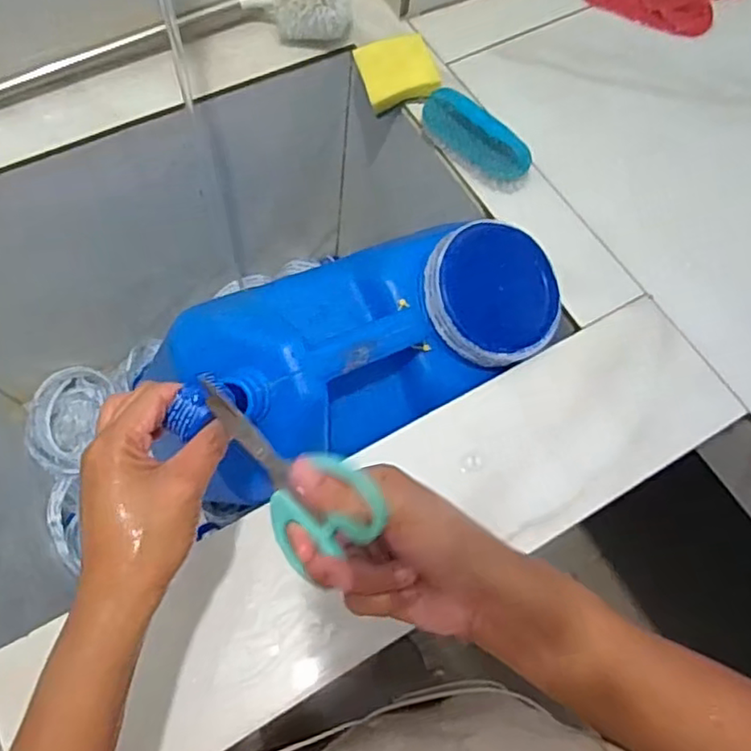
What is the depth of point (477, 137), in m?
0.598
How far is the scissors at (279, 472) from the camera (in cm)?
31.7
